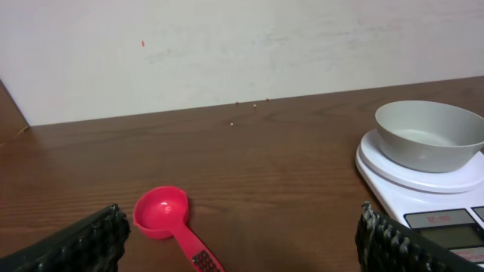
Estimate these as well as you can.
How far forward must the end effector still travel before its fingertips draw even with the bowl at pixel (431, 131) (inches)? 9.5 in.
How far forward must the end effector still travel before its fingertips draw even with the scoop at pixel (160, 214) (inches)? 6.5 in.
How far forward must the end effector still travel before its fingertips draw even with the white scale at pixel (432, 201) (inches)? 5.6 in.
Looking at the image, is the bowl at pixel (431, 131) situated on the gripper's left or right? Right.
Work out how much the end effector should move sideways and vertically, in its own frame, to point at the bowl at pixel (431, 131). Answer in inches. 10.4 in to the right, 2.9 in down.
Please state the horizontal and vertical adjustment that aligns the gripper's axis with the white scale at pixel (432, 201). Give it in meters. 0.211 m to the right, 0.112 m down.
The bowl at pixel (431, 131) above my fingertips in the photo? Yes.
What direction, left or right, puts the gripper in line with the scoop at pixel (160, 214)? Left.
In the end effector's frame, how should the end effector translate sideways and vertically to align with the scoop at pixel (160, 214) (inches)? 4.1 in to the left, 6.1 in down.
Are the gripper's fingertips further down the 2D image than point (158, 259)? No.
